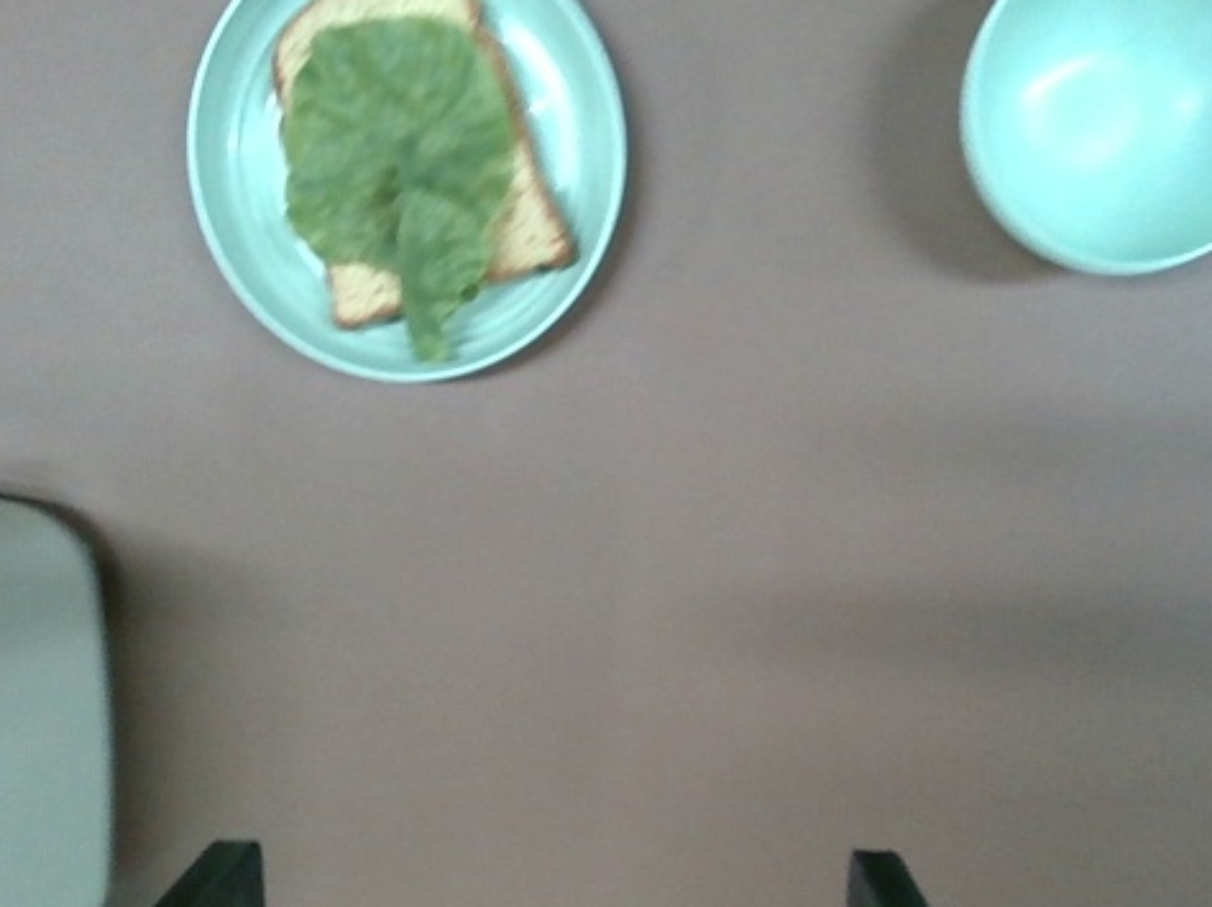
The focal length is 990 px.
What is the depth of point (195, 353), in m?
0.493
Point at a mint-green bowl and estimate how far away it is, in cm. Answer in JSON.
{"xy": [1154, 70], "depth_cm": 41.7}
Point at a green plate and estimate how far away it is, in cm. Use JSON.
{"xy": [540, 21], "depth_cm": 43.3}
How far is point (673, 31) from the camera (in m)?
0.443
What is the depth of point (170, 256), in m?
0.484
